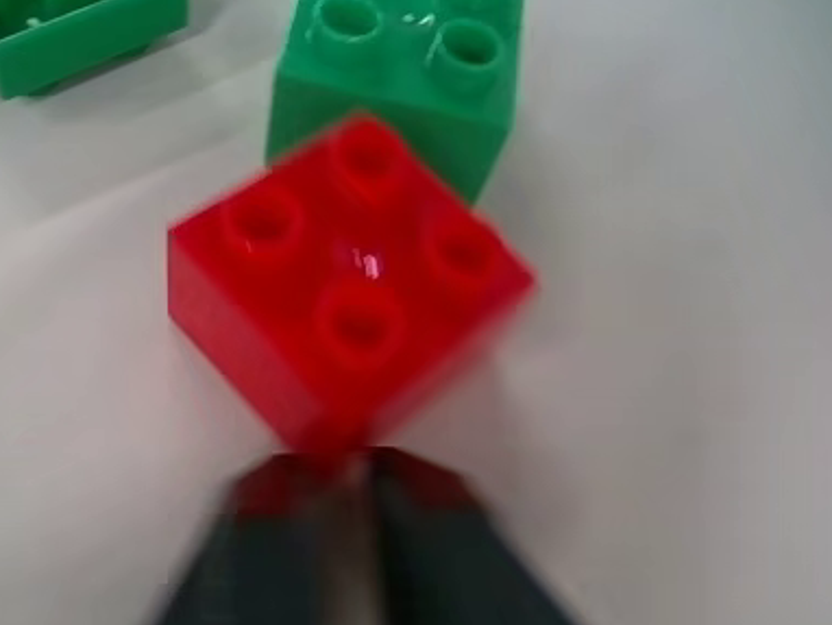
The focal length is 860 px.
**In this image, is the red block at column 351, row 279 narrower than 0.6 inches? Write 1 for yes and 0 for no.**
0

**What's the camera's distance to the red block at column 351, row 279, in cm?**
9 centimetres, roughly.

